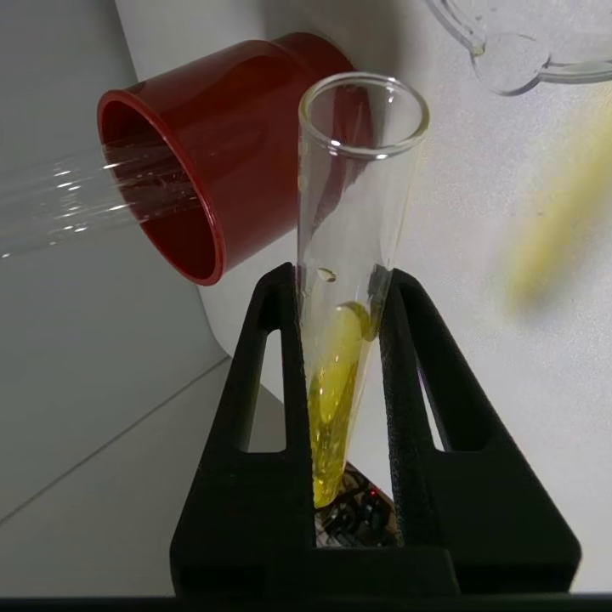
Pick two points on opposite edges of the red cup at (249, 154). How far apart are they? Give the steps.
True size ≈ 7.3 cm
Endpoints: (205, 57), (285, 231)
Apparent size = √((285 - 205)² + (231 - 57)²) = 192 px
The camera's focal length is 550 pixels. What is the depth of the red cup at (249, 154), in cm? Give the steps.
Depth = focal length × true size / apparent size = 550 × 7.3 / 192 = 20.9 cm
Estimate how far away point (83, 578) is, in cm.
62.8
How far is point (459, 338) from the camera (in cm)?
27.2
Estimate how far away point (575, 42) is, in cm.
12.7
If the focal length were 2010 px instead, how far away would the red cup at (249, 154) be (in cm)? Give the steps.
Depth = focal length × true size / apparent size = 2010 × 7.3 / 192 = 76.4 cm
